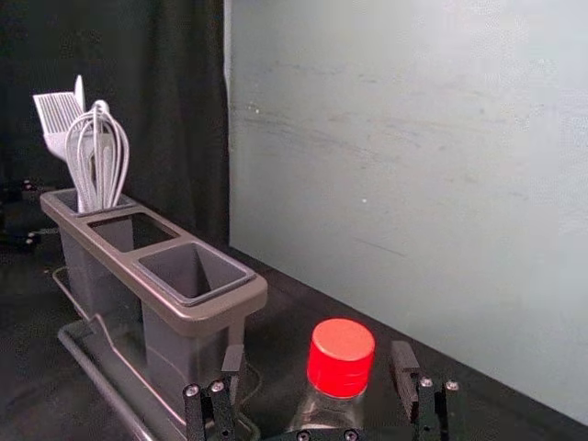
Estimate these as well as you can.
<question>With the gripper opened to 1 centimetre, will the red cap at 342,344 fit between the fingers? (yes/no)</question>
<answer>no</answer>
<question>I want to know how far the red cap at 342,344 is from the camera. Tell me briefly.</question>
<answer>The distance from the camera to the red cap at 342,344 is 6 inches.</answer>
